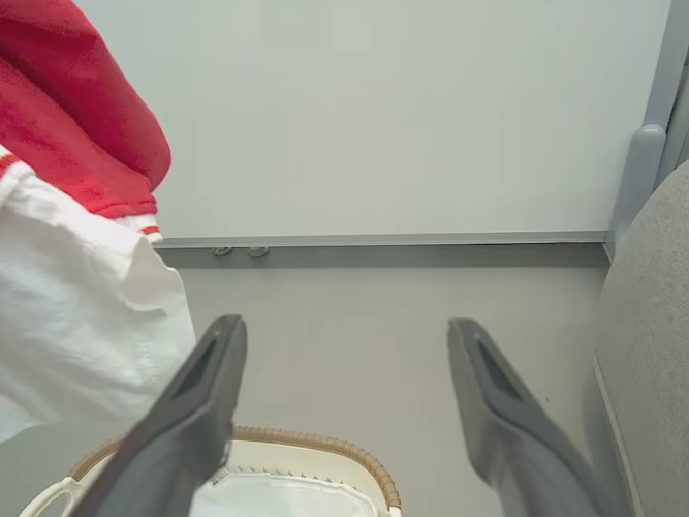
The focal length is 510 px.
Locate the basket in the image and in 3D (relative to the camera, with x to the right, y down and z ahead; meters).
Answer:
(330,442), at (-0.012, 0.156, 0.423)

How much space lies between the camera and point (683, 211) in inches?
15.28

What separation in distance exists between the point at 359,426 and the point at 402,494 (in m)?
0.100

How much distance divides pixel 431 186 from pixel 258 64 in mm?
287

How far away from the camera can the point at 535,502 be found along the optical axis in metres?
0.068

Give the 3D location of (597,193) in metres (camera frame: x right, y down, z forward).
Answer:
(0.348, -0.088, 0.714)

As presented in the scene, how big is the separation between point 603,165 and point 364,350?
1.326ft

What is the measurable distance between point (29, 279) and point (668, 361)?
15.22 inches

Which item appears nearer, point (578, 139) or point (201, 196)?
point (578, 139)

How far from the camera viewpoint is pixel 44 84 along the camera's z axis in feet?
0.669

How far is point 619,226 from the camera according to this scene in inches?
28.39

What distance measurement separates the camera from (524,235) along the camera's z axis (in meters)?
0.765

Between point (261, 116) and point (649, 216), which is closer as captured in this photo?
point (649, 216)

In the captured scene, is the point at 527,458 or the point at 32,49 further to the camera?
the point at 32,49

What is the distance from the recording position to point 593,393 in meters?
0.612

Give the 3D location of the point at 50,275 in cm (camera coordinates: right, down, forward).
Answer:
(-10.0, 0.6, 16.9)

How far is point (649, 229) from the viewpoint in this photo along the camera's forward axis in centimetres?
42.3

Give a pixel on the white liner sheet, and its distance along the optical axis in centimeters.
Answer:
(65,333), 17.4 centimeters

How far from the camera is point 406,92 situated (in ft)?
2.187
